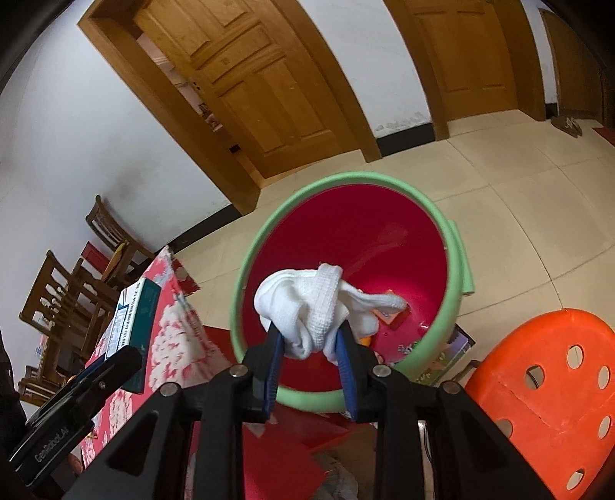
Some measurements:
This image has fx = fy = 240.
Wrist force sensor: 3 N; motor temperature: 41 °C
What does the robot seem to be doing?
Moving a white cloth over a basin
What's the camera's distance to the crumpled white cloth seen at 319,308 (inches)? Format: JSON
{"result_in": 4.1}
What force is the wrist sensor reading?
3 N
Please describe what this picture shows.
Two dark gripper fingers hold a bunched white cloth over a red basin with a green rim, in a tiled room with wooden doors and chairs.
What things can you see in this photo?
I can see a white cloth, a red basin with a green rim, a patterned red tablecloth, wooden chairs, an orange stool and wooden doors.
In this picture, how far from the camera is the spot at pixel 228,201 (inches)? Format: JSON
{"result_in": 58.3}
